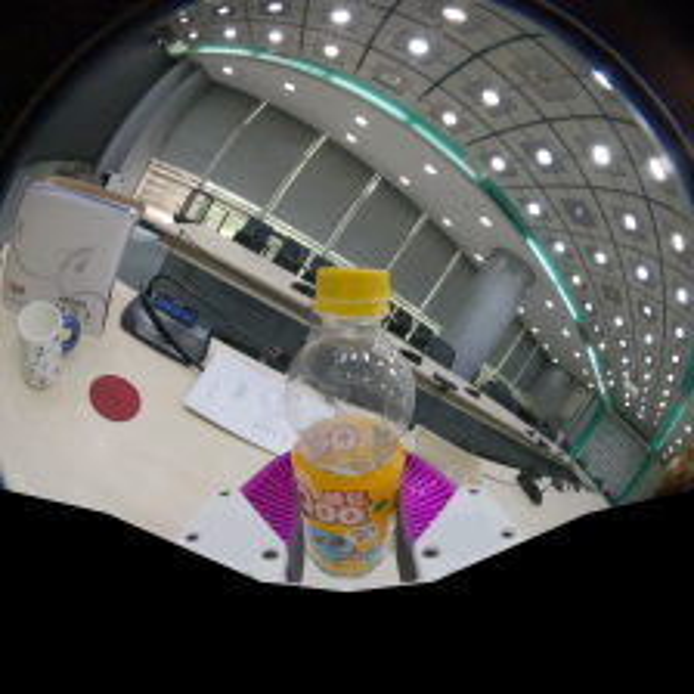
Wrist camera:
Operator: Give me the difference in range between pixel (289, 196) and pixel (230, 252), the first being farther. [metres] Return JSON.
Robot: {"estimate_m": 2.64}
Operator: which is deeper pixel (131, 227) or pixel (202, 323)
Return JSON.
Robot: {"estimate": "pixel (202, 323)"}
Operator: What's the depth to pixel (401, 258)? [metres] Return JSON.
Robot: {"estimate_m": 5.65}
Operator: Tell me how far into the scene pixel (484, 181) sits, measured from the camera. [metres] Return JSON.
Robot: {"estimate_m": 2.67}
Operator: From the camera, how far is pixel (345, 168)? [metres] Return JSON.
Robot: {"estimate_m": 4.38}
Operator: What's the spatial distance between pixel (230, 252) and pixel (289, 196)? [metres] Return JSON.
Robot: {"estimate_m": 3.36}
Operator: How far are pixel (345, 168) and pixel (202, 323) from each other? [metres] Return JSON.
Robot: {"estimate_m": 5.12}
